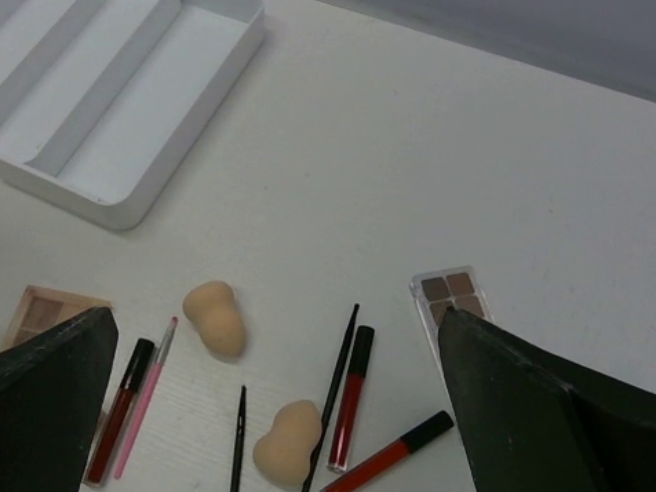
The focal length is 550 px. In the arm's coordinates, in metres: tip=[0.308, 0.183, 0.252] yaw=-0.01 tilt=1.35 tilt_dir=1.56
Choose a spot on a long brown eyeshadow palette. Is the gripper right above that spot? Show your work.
Long brown eyeshadow palette: pixel (441, 290)
Where the gripper would land: (274, 440)
Error right in the picture ≈ 0.130 m
Error up in the picture ≈ 0.116 m
Picture right, in the arm's axes = (cos(yaw), sin(yaw)) = (cos(-0.01), sin(-0.01)) = (1.000, -0.010)
Picture up, in the arm's axes = (-sin(yaw), cos(yaw)) = (0.010, 1.000)
Move = error right × picture right + error up × picture up = 0.130 × (1.000, -0.010) + 0.116 × (0.010, 1.000) = (0.131, 0.115) m
New position = tip + move = (0.308, 0.183) + (0.131, 0.115) = (0.439, 0.298) m
Length of the move = √(0.131² + 0.115²) = 0.174 m
Lined up (within 0.02 m)? 0.174 ≥ 0.02, so no
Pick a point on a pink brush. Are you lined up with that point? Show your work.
Pink brush: pixel (145, 397)
Where the gripper would land: (274, 440)
Error right in the picture ≈ -0.091 m
Error up in the picture ≈ 0.032 m
Picture right, in the arm's axes = (cos(yaw), sin(yaw)) = (cos(-0.01), sin(-0.01)) = (1.000, -0.010)
Picture up, in the arm's axes = (-sin(yaw), cos(yaw)) = (0.010, 1.000)
Move = error right × picture right + error up × picture up = -0.091 × (1.000, -0.010) + 0.032 × (0.010, 1.000) = (-0.091, 0.033) m
New position = tip + move = (0.308, 0.183) + (-0.091, 0.033) = (0.217, 0.216) m
Length of the move = √((-0.091)² + 0.033²) = 0.097 m
Lined up (within 0.02 m)? 0.097 ≥ 0.02, so no
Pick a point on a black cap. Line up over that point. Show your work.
Black cap: pixel (135, 370)
Where the gripper would land: (274, 440)
Error right in the picture ≈ -0.098 m
Error up in the picture ≈ 0.049 m
Picture right, in the arm's axes = (cos(yaw), sin(yaw)) = (cos(-0.01), sin(-0.01)) = (1.000, -0.010)
Picture up, in the arm's axes = (-sin(yaw), cos(yaw)) = (0.010, 1.000)
Move = error right × picture right + error up × picture up = -0.098 × (1.000, -0.010) + 0.049 × (0.010, 1.000) = (-0.098, 0.050) m
New position = tip + move = (0.308, 0.183) + (-0.098, 0.050) = (0.210, 0.233) m
Length of the move = √((-0.098)² + 0.050²) = 0.110 m
Lined up already (within 0.02 m)? 0.110 ≥ 0.02, so no
